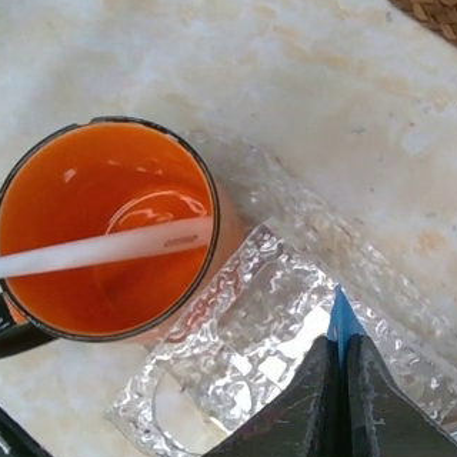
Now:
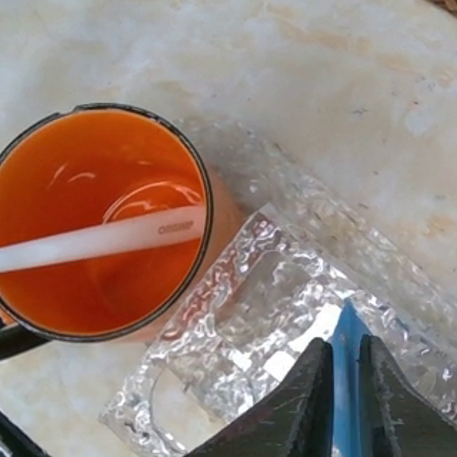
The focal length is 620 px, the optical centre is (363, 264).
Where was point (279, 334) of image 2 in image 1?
[273, 340]
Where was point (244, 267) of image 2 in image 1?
[248, 276]
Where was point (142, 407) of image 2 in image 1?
[145, 405]
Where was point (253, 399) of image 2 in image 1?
[252, 400]
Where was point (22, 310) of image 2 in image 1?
[34, 310]
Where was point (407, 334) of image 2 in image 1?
[398, 345]
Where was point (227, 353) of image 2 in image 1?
[228, 356]
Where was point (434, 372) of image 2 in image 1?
[422, 381]
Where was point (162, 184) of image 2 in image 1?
[167, 194]
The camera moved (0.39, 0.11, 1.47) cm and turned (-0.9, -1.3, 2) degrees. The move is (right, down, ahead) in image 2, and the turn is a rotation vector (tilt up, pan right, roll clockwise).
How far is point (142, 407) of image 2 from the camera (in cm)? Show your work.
Match in image 1: (145, 405)
Lens distortion: small
With the camera's turn undone = (145, 405) rotated by (0.9, 1.3, -2) degrees = (166, 401)
Disparity in x = 166 - 142 = 24 px
Pixels from centre = 166 - 363 = -197 px
Depth = (focal length · move right - pixels from centre · move ahead) / disparity = (620 · 0.39 - (-197) · 1.47) / 24 = (241.8 - (-289.59)) / 24 = 531.39 / 24 = 22.1 cm
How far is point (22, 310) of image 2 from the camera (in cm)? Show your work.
Match in image 1: (34, 310)
Lens distortion: small
With the camera's turn undone = (34, 310) rotated by (0.9, 1.3, -2) degrees = (54, 311)
Disparity in x = 54 - 22 = 32 px
Pixels from centre = 54 - 363 = -309 px
Depth = (focal length · move right - pixels from centre · move ahead) / disparity = (620 · 0.39 - (-309) · 1.47) / 32 = (241.8 - (-454.23)) / 32 = 696.03 / 32 = 21.8 cm
